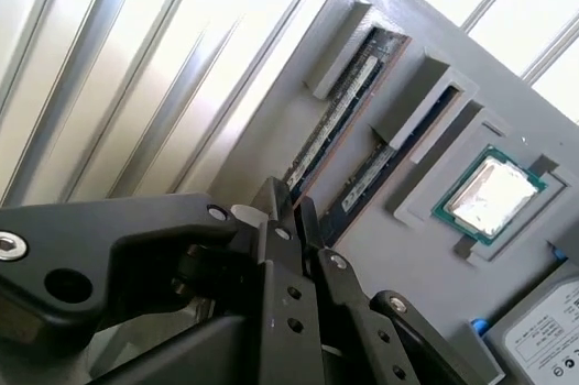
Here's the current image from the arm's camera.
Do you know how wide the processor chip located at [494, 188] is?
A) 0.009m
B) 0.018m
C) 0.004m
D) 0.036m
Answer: D
